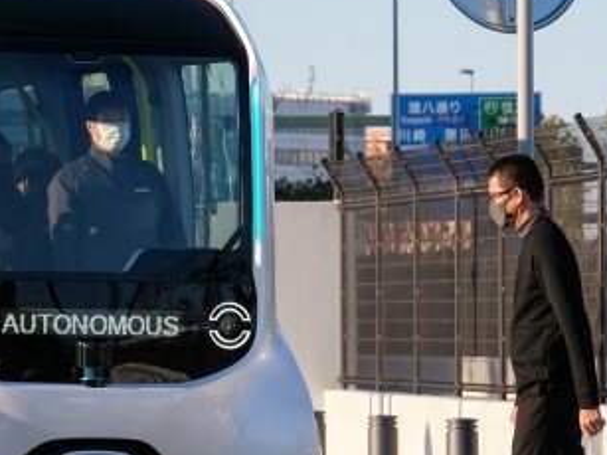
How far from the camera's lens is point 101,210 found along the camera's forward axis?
15.2 metres

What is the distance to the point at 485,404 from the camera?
24.9m

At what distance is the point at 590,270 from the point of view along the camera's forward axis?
22927mm

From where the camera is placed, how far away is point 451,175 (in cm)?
2584

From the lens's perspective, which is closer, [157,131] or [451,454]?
[157,131]

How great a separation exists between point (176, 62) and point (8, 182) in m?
1.07

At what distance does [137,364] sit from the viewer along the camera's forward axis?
49.4 feet

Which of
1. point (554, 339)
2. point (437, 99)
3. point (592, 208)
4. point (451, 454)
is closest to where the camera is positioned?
point (554, 339)

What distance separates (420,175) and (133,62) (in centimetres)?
1129

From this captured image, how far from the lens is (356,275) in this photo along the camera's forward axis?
95.5ft

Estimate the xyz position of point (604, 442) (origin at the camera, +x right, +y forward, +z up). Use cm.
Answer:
(207, 2277, -148)

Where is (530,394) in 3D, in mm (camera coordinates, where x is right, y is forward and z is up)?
(944, 13735, -694)

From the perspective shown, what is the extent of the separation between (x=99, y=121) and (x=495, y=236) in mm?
9780

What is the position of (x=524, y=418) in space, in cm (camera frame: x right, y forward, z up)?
(92, 1370, -79)

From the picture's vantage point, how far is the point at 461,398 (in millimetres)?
25790

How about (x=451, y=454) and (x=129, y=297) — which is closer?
(x=129, y=297)

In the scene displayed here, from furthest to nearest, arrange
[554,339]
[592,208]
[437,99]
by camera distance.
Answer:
[437,99] → [592,208] → [554,339]

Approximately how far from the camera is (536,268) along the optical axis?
13785 mm

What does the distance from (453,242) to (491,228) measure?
42.7 inches

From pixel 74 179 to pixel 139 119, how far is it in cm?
46

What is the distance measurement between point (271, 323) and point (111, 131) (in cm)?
117

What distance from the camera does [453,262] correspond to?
2601cm

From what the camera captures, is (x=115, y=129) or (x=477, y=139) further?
(x=477, y=139)
